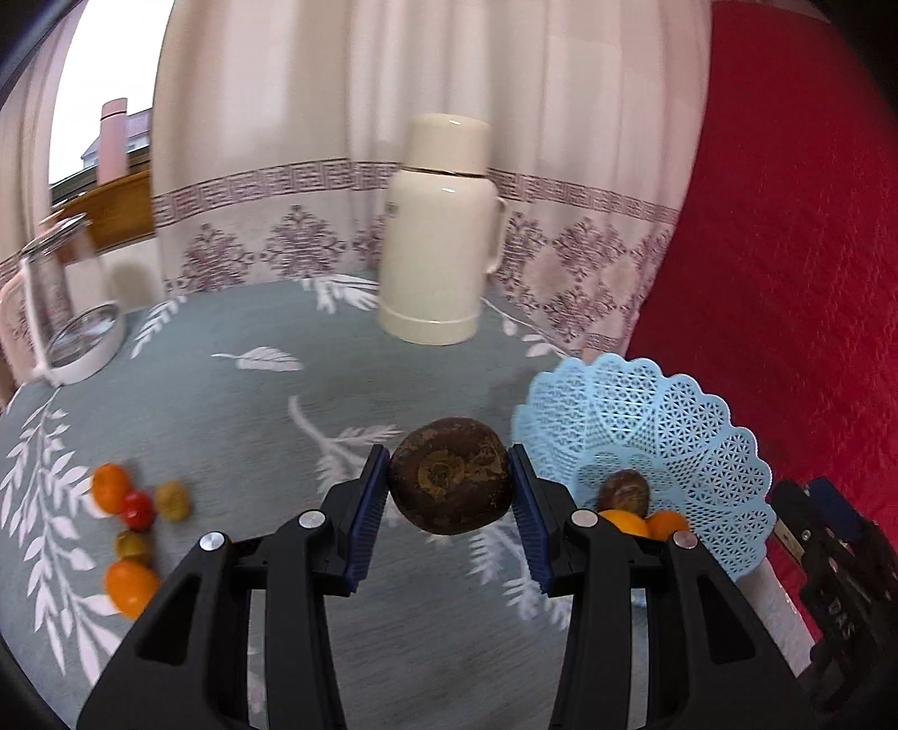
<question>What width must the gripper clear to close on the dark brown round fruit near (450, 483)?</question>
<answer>1.6 in</answer>
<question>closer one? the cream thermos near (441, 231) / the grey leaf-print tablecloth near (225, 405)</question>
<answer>the grey leaf-print tablecloth</answer>
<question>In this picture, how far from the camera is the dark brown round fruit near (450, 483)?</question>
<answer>4.0 in</answer>
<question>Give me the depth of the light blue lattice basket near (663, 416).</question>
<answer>10.4 in</answer>
